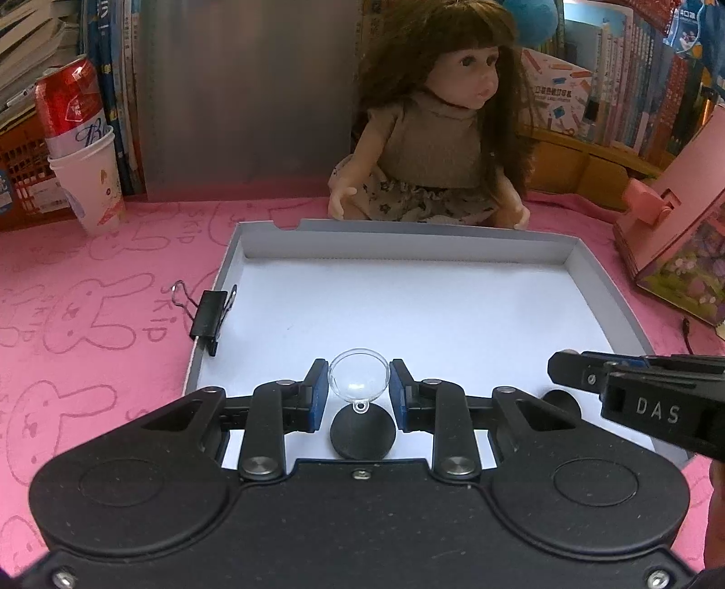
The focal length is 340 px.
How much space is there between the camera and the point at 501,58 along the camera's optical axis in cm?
22.6

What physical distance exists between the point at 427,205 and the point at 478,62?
0.143 m

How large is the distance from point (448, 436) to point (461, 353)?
0.488ft

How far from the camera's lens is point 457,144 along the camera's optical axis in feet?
0.887

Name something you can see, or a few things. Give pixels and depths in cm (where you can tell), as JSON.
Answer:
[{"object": "black discs", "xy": [363, 438], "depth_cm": 15.7}, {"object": "clear dome", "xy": [359, 379]}, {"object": "pink cloth", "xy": [104, 290], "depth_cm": 22.0}, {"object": "shared white tray", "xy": [603, 281], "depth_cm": 23.8}]

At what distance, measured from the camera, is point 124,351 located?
0.186 meters

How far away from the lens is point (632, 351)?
198 millimetres

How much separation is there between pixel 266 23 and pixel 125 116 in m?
0.174

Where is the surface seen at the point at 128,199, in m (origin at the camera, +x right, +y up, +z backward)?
(-0.267, 0.099, -0.311)

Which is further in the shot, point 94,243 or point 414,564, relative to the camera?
point 94,243

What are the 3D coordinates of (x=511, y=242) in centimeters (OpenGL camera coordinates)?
(12.9, 3.7, -26.8)

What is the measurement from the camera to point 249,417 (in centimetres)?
7.7

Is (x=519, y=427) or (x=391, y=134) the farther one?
(x=391, y=134)

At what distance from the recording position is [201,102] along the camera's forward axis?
282 millimetres

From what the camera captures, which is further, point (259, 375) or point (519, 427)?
point (259, 375)

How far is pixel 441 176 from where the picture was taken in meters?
0.289

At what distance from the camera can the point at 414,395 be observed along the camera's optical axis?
4.23 inches

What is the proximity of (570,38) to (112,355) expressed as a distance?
60.6 centimetres
